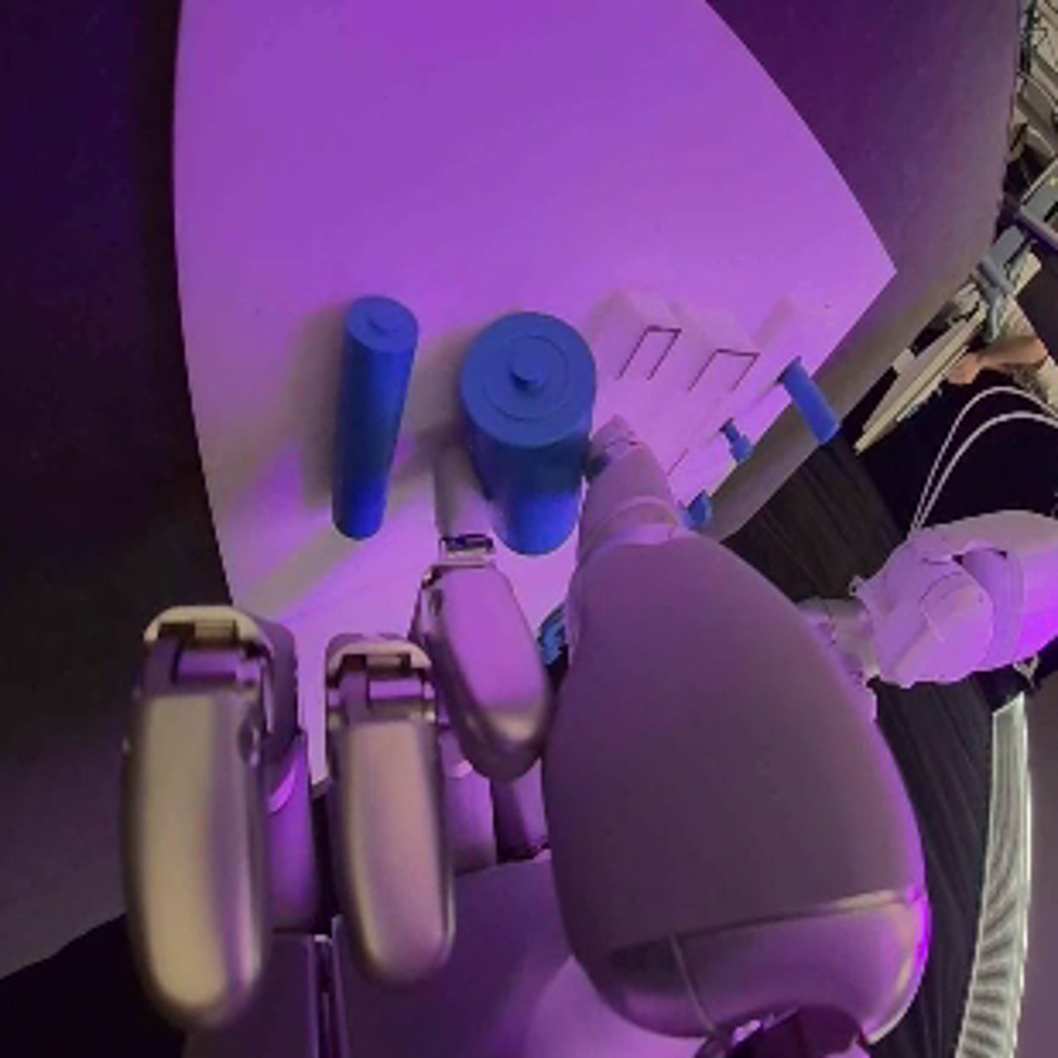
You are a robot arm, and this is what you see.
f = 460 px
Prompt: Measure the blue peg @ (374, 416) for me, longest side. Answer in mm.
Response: 51

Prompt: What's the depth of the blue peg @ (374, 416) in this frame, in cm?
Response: 9

